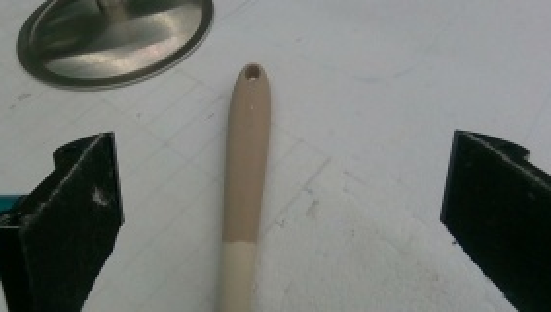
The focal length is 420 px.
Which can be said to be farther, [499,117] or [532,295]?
[499,117]

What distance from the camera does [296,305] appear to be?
18.4cm

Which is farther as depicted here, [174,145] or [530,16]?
[530,16]

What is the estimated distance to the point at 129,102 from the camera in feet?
0.845

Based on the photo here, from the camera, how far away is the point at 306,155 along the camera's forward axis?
0.761 ft

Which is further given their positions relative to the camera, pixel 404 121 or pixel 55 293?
pixel 404 121

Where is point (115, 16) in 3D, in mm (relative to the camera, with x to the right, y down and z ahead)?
(-120, -105, 305)

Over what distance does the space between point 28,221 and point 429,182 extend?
196mm

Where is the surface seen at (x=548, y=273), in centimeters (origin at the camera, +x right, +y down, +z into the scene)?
(4.5, 1.9, 7.4)

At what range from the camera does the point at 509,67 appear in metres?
0.273

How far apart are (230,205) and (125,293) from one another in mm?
61

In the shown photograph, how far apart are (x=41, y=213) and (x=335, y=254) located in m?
0.151

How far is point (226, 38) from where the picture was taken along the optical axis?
295 mm

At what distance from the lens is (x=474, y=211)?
0.092 m

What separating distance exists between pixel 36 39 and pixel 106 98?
0.091 meters

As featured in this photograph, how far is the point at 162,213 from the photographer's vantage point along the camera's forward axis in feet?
0.689

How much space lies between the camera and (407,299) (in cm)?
18.6
